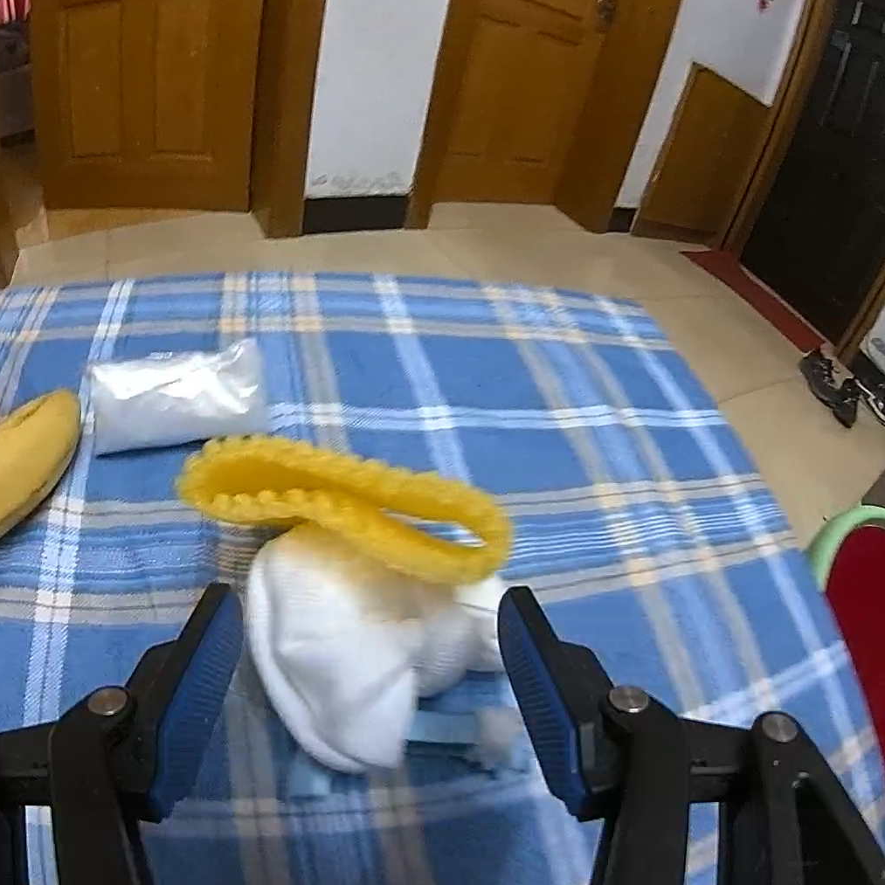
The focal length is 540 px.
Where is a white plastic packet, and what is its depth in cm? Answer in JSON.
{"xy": [162, 397], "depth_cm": 18.4}
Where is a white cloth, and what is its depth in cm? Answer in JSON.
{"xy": [350, 638], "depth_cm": 11.7}
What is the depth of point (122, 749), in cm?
6.5
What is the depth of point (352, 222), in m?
1.542
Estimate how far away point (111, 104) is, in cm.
126.0
